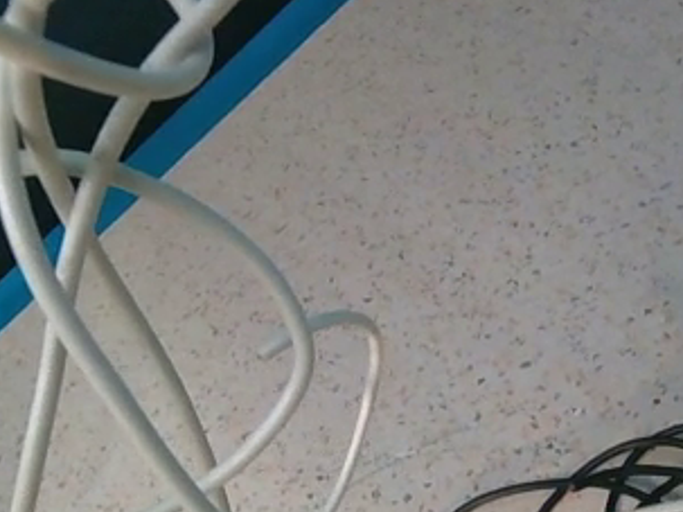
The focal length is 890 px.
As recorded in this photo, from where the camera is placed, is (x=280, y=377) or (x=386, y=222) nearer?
(x=280, y=377)

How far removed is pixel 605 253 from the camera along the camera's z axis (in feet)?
1.139

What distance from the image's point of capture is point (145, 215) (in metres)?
0.548

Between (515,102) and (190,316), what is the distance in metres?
0.196

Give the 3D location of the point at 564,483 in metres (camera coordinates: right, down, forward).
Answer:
(0.076, 0.077, 0.292)

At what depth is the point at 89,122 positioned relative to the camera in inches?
23.98

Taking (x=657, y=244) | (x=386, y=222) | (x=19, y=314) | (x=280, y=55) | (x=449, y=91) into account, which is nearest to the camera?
(x=657, y=244)

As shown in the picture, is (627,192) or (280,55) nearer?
(627,192)

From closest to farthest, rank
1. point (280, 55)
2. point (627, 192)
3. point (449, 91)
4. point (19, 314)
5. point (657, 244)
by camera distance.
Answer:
point (657, 244) → point (627, 192) → point (449, 91) → point (19, 314) → point (280, 55)

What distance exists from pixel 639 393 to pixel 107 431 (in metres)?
0.265

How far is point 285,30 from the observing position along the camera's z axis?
62.4cm

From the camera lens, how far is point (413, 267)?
0.398m

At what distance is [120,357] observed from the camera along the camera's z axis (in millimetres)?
473

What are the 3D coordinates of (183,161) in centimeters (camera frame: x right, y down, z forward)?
(-9.8, -5.8, 56.4)

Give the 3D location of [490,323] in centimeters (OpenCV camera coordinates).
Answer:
(6.0, 2.8, 35.6)

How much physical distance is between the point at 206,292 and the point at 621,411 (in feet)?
0.790

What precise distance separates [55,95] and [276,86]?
0.149 metres

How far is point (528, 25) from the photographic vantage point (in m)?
0.463

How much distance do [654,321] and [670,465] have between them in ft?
0.191

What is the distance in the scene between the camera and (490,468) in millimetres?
314

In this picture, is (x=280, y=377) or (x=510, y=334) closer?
(x=510, y=334)

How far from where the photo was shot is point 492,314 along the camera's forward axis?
35.8 cm

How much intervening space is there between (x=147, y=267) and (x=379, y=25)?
19.8cm
